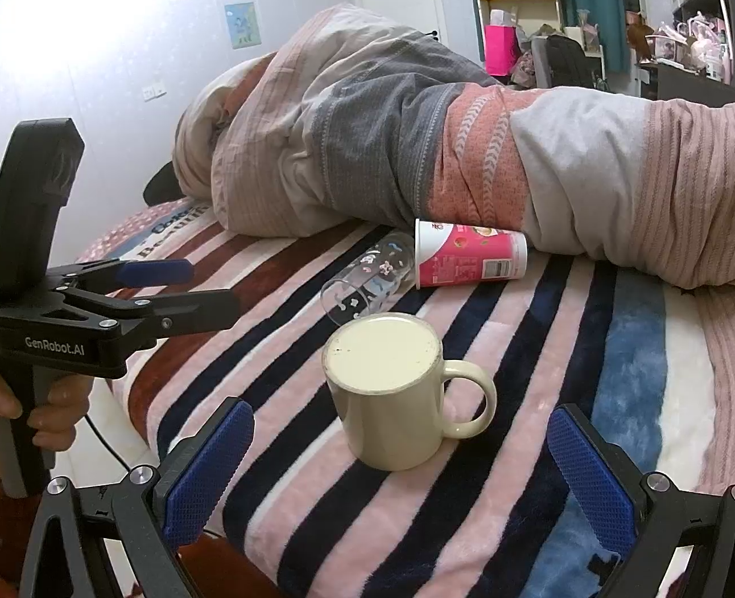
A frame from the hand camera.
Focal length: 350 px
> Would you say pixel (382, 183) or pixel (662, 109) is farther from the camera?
Pixel (382, 183)
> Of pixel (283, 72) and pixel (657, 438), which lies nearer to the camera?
Pixel (657, 438)
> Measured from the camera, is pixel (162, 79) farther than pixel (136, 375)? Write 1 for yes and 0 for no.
1
